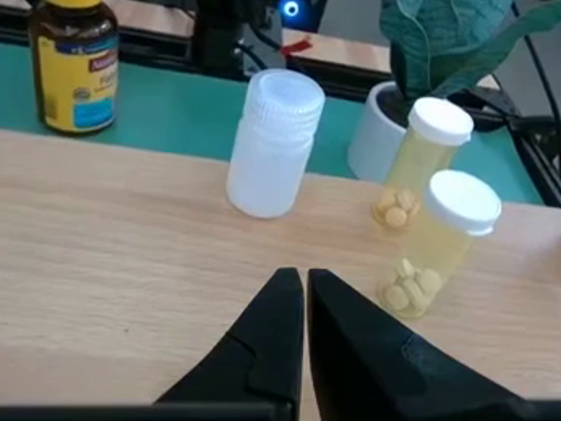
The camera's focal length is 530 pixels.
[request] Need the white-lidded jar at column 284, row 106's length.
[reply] 65 millimetres
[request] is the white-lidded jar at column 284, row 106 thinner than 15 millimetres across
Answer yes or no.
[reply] no
